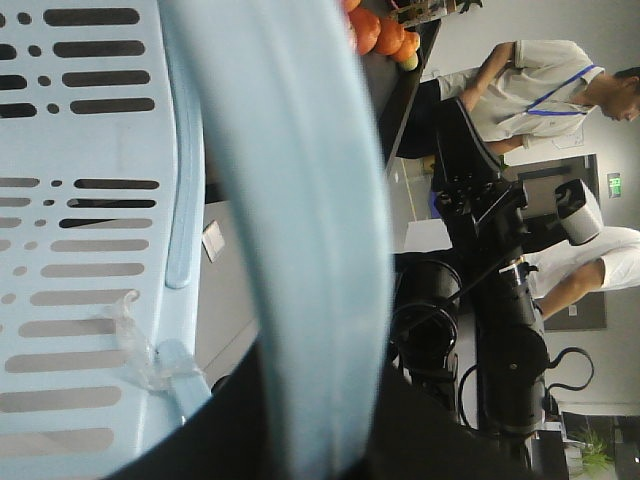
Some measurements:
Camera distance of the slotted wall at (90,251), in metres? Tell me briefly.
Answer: From the lens, the slotted wall at (90,251) is about 0.268 m away.
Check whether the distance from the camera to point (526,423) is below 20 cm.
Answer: Nope.
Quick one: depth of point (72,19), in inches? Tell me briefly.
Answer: The camera is separated from point (72,19) by 11.0 in.
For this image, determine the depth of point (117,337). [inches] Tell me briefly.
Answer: Along the camera's viewing axis, point (117,337) is 9.2 in out.
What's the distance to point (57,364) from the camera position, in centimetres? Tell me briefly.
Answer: The depth of point (57,364) is 22.5 cm.
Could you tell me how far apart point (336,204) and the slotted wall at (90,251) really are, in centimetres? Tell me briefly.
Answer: The direct distance between point (336,204) and the slotted wall at (90,251) works out to 24.5 cm.
